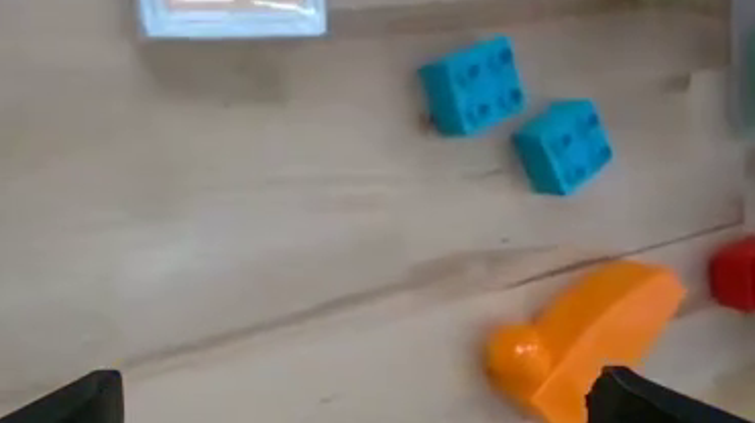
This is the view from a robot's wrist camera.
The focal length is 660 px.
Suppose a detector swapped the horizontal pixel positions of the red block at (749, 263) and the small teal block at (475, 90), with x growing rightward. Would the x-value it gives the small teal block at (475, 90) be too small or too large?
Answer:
too large
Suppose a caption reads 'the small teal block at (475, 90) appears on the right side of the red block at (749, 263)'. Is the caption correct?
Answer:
no
